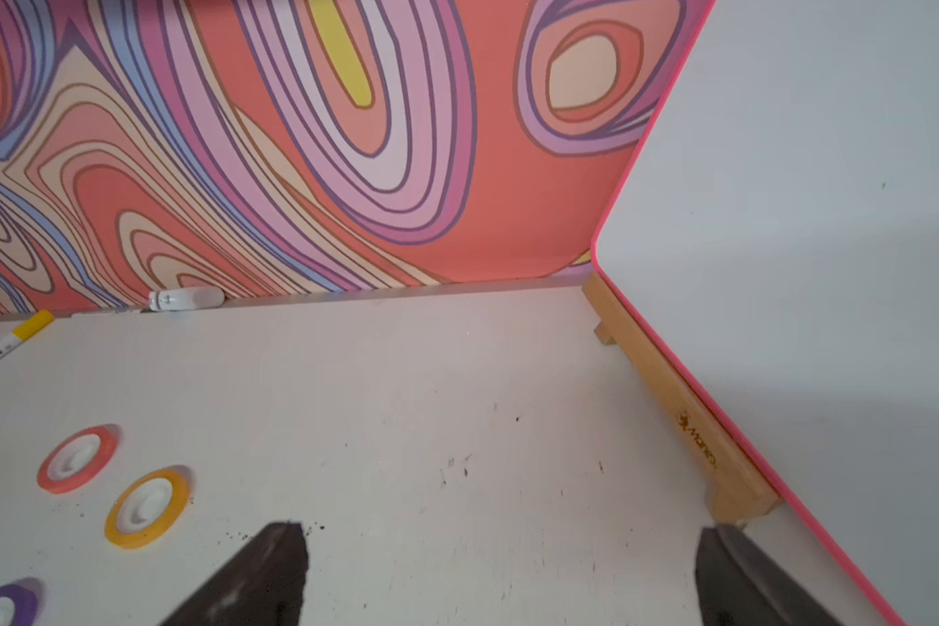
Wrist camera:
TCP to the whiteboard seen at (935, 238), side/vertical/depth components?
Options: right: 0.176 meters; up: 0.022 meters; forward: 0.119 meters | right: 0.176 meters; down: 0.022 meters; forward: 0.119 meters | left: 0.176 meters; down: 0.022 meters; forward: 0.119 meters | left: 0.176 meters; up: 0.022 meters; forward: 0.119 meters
right: 0.176 meters; up: 0.022 meters; forward: 0.119 meters
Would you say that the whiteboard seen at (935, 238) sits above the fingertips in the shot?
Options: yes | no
yes
